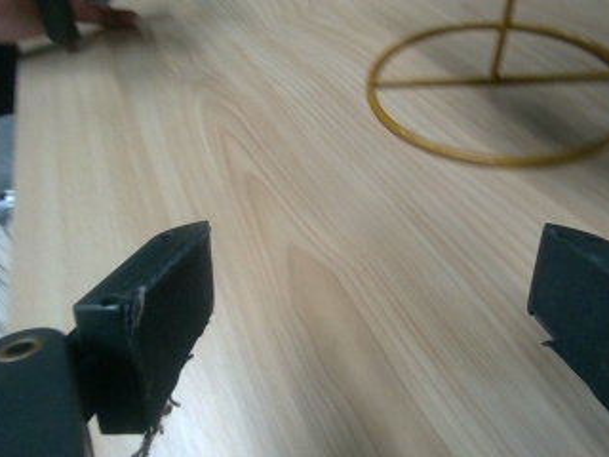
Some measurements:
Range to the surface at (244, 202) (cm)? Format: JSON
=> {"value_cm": 21.5}
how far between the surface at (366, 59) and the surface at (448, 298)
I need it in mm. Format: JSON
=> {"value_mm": 198}
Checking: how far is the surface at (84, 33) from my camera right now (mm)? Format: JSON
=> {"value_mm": 390}
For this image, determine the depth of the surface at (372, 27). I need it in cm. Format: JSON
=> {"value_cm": 32.4}
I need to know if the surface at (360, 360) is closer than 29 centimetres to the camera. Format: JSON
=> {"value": true}
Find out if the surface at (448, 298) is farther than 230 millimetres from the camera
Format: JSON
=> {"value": false}
